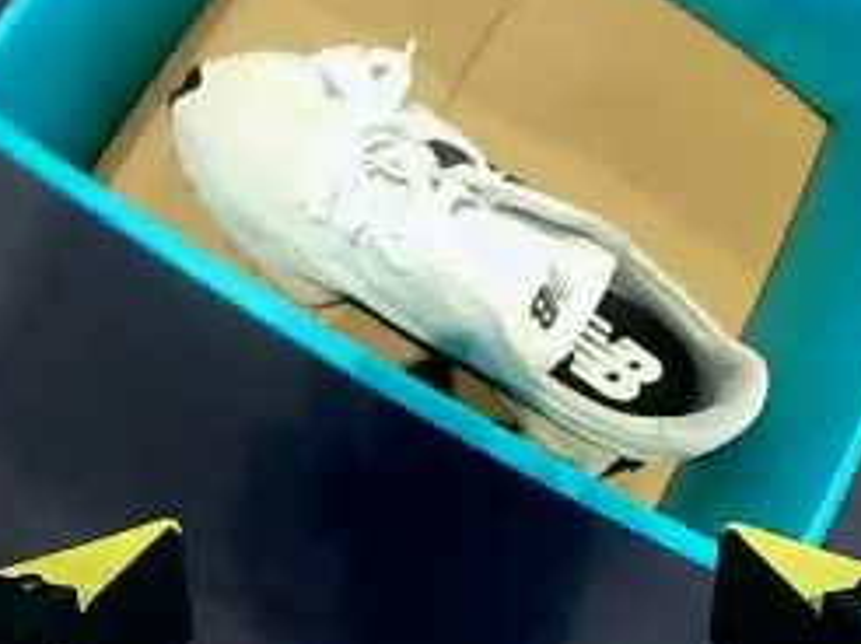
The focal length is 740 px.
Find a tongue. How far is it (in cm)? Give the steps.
Location: (540, 274)
Edge pixels: (463, 247), (586, 320)
Size in pixels = √((586 − 463)² + (320 − 247)²) = 143 px
Actual size ≈ 5.5 cm
Depth = focal length × actual size / size in pixels = 740 × 5.5 / 143 = 28.5 cm
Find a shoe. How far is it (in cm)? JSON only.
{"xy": [348, 194], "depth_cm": 28.8}
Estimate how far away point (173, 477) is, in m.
0.348
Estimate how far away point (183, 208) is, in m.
0.361
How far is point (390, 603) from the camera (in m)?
0.355
